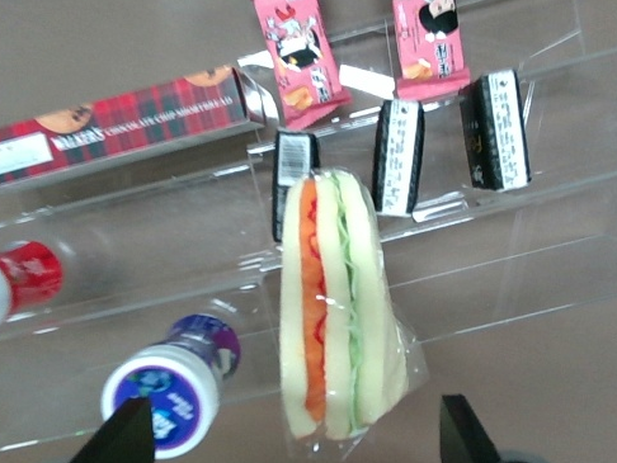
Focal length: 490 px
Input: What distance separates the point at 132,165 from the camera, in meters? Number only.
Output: 0.462
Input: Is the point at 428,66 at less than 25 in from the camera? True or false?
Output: True.
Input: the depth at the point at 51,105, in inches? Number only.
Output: 18.5
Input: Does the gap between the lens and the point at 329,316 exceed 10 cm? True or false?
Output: True.
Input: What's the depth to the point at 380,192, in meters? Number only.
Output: 0.314
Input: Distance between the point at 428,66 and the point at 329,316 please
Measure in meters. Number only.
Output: 0.232
